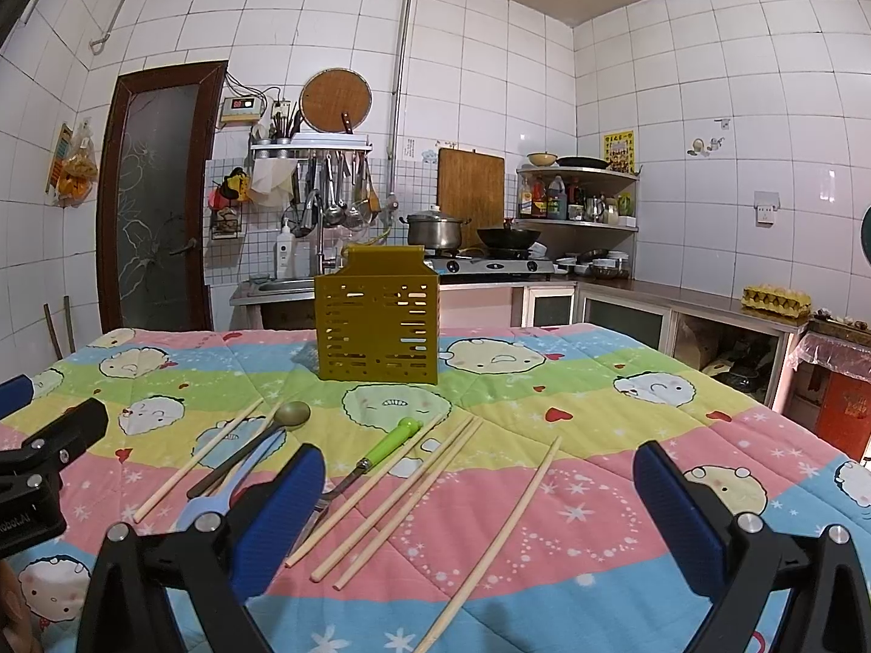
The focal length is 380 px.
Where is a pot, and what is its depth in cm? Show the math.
Position in the image: (433, 230)
Edges: (402, 222), (461, 236)
Size in pixels = sqrt((461 - 402)^2 + (236 - 222)^2) = 61 px
Real size ≈ 27.1 cm
Depth = focal length * real size / size in pixels = 380 * 27.1 / 61 = 168.8 cm
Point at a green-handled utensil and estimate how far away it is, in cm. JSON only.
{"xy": [406, 429], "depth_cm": 31.9}
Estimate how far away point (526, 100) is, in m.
2.081
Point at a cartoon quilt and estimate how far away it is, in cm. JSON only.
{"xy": [582, 613], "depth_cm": 14.0}
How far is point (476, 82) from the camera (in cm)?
187.5
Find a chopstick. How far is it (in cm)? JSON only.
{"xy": [447, 460], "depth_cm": 28.0}
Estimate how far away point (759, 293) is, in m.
1.246
